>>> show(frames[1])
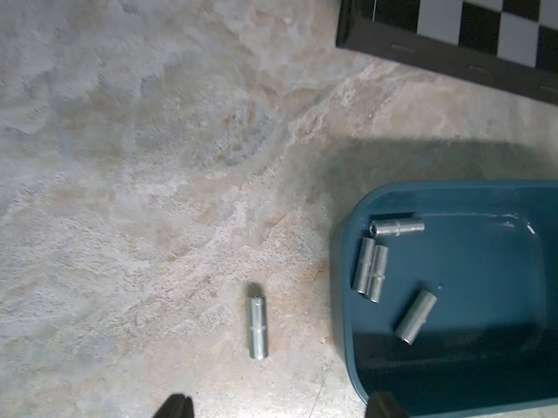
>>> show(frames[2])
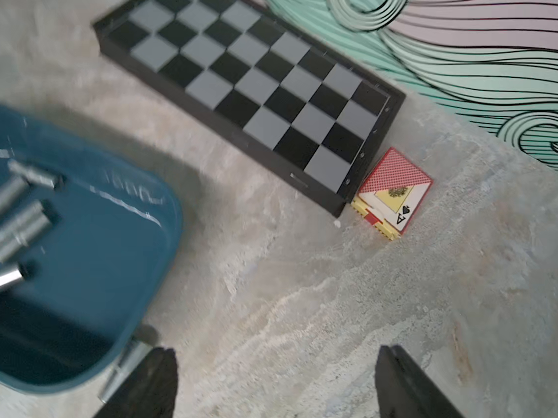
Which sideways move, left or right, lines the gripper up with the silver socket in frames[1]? right
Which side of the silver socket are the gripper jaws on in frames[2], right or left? right
